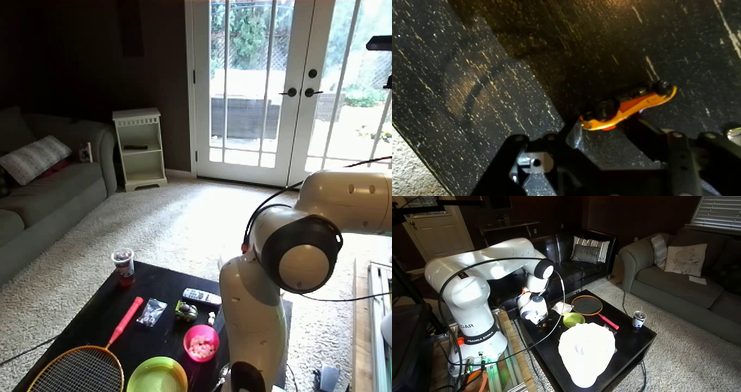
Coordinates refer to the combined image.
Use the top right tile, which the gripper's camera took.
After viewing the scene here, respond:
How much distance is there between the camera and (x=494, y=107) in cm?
15.7

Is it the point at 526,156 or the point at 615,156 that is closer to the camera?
the point at 526,156

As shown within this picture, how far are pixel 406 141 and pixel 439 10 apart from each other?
10.4 cm

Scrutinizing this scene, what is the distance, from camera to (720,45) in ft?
0.541

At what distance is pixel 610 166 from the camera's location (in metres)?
0.172

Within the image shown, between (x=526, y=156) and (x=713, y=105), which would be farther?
(x=713, y=105)

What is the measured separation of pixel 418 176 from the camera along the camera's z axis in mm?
568

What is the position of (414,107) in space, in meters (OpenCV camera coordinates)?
(-0.117, 0.006, 0.153)

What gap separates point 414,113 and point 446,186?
6.4cm

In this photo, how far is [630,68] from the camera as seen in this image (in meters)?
0.162

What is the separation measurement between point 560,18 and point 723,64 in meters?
0.141

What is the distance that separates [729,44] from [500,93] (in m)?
0.190

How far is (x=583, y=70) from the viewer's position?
159 mm

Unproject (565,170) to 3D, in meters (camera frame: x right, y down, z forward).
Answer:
(-0.001, 0.032, 0.091)

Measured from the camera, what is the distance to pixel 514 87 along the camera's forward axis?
0.512 ft

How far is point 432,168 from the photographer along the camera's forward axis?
0.527ft
